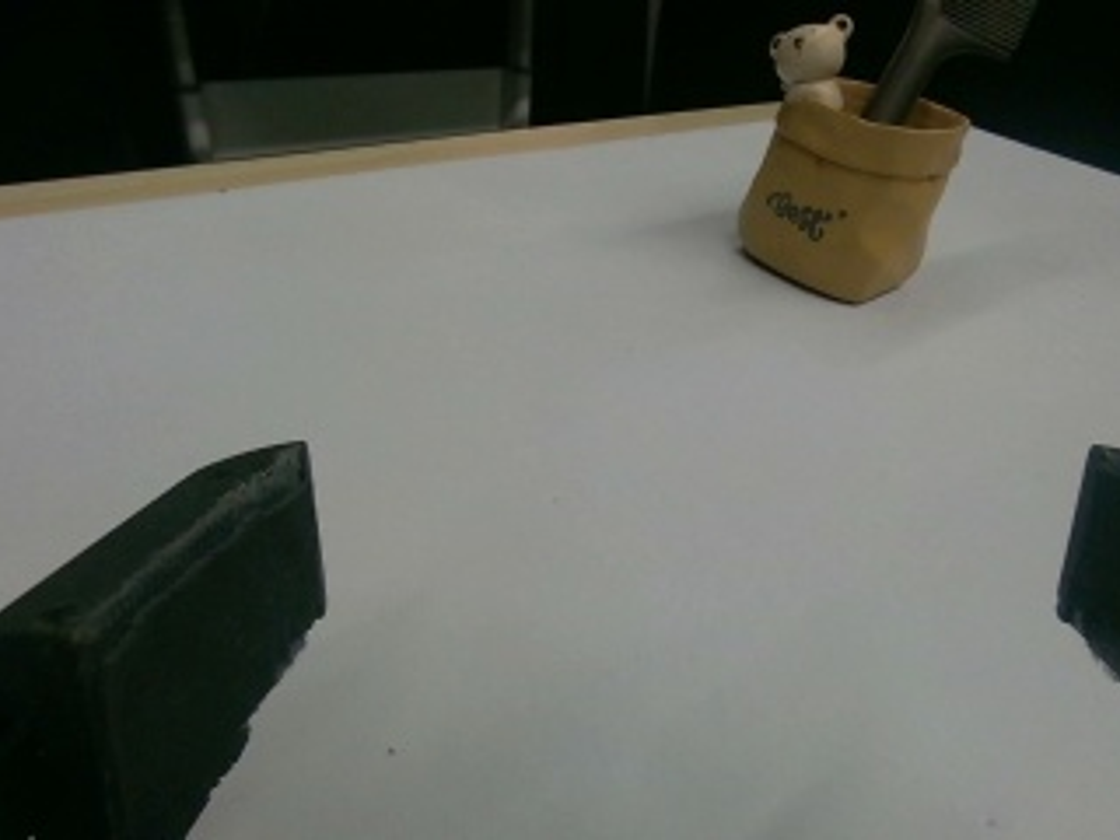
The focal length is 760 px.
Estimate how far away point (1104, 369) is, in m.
0.327
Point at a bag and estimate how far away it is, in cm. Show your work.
Location: (852, 176)
Edge pixels: (763, 157), (927, 216)
Apparent size = √((927 − 763)² + (216 − 157)²) = 174 px
Actual size ≈ 7.5 cm
Depth = focal length × actual size / apparent size = 760 × 7.5 / 174 = 32.8 cm
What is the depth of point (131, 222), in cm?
31.1
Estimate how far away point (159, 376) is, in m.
0.234
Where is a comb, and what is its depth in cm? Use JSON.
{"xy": [981, 36], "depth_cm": 30.9}
